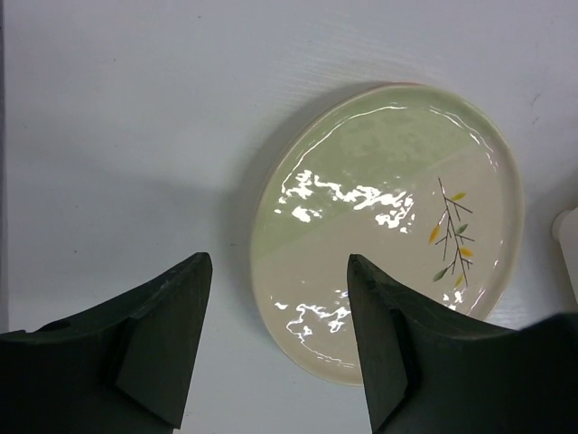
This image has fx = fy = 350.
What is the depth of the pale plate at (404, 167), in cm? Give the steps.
Real span ≈ 20.4 cm
Opposite edges: (255, 294), (512, 158)
Apparent span = √((512 - 255)² + (294 - 158)²) = 291 px
Distance from the camera = focal length · real span / apparent span = 350 · 20.4 / 291 = 24.5 cm
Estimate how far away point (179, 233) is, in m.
0.22
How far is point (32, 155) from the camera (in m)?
0.19
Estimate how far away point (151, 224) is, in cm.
21.2
